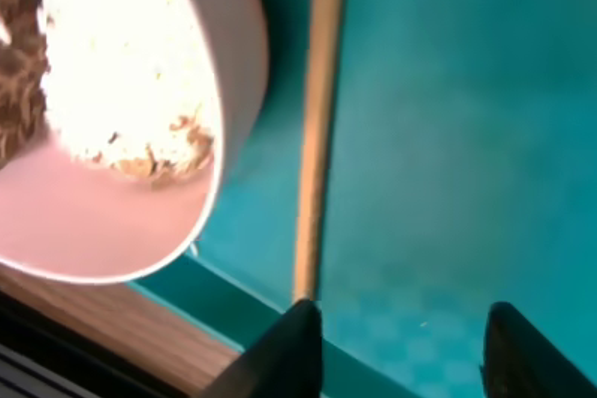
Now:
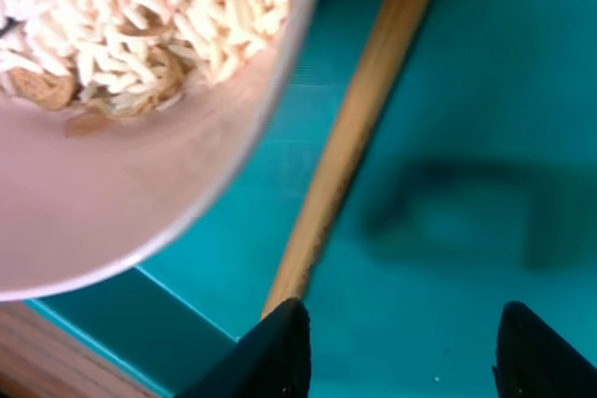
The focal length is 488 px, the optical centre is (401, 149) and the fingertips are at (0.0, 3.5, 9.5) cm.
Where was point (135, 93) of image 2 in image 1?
[184, 161]
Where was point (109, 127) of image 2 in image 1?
[175, 183]
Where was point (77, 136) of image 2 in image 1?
[158, 190]
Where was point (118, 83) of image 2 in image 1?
[175, 157]
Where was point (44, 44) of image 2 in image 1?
[133, 143]
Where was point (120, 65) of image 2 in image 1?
[174, 147]
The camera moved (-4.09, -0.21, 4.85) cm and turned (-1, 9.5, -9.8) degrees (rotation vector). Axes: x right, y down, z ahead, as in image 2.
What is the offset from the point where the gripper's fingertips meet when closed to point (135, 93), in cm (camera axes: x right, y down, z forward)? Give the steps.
Match in image 1: (184, 161)
Lens distortion: small
With the camera's turn undone = (184, 161) rotated by (1, -9.5, 9.8) degrees = (81, 105)
Shift in x = 81 - 135 = -54 px
Pixels from centre = 81 - 401 = -320 px
Depth = (focal length × move right - pixels from centre × move ahead) / shift = (488 × (-4.09) - (-320) × 4.85) / (-54) = (-1995.92 - (-1552)) / (-54) = -443.92 / (-54) = 8.2 cm
Right of the camera = (x - centre x) × depth / focal length = (135 - 401) × 8.2 / 488 = -4.5 cm
Down from the camera = (y - centre y) × depth / focal length = (93 - 149) × 8.2 / 488 = -0.9 cm
From the fingertips = (right, down, depth) - fingertips = (-4.5, -0.9, 8.2) - (0.0, 3.5, 9.5) = (-4.5, -4.4, -1.3) cm
If I closed now, would that point be between the fingertips? no
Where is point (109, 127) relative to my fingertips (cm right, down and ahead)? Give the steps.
Match in image 1: (175, 183)
Lens distortion: small
With the camera's turn undone = (175, 183) rotated by (1, -9.5, 9.8) degrees = (66, 127)
Shift in x = 66 - 109 = -43 px
Pixels from centre = 66 - 401 = -335 px
Depth = (focal length × move right - pixels from centre × move ahead) / shift = (488 × (-4.09) - (-335) × 4.85) / (-43) = (-1995.92 - (-1624.75)) / (-43) = -371.17 / (-43) = 8.6 cm
Right of the camera = (x - centre x) × depth / focal length = (109 - 401) × 8.6 / 488 = -5.1 cm
Down from the camera = (y - centre y) × depth / focal length = (127 - 149) × 8.6 / 488 = -0.4 cm
From the fingertips = (right, down, depth) - fingertips = (-5.1, -0.4, 8.6) - (0.0, 3.5, 9.5) = (-5.1, -3.9, -0.9) cm
If I closed now, would that point be between the fingertips? no
